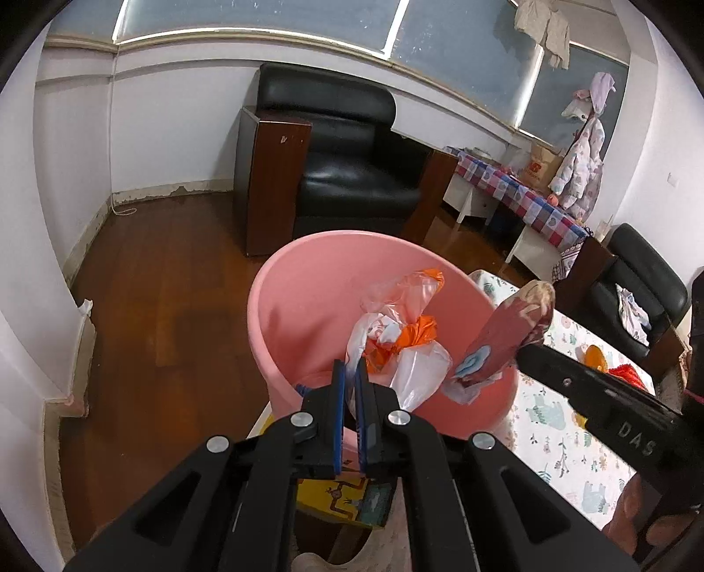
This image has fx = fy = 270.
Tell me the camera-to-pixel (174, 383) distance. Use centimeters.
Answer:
Looks like 57.9 cm.
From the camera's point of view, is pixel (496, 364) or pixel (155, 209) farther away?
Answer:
Pixel (155, 209), by depth.
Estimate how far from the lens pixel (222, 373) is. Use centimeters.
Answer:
Its depth is about 64.6 cm.
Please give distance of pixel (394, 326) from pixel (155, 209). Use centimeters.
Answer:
~154.4 cm
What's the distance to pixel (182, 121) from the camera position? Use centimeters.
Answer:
Pixel (182, 121) sits about 101.0 cm away.
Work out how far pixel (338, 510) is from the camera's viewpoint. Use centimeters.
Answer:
Its depth is about 26.0 cm.
